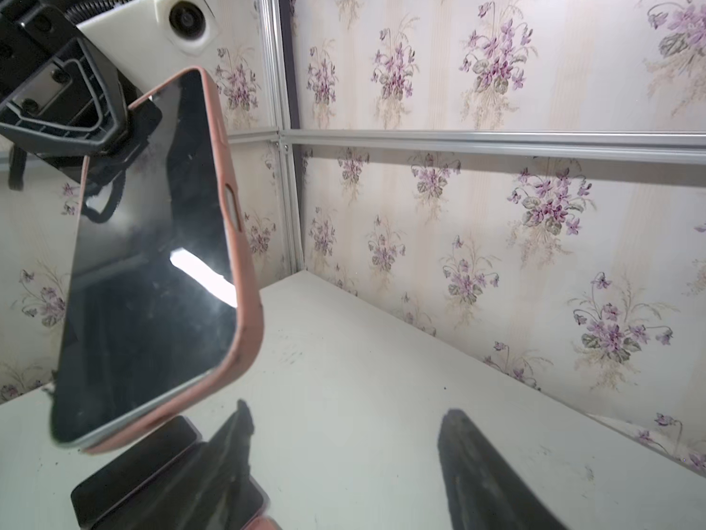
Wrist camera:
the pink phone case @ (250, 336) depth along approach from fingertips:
0.7 cm
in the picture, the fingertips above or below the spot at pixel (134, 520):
above
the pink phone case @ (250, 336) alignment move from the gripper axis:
left by 2.5 cm; up by 2.5 cm
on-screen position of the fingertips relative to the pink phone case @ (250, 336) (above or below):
below
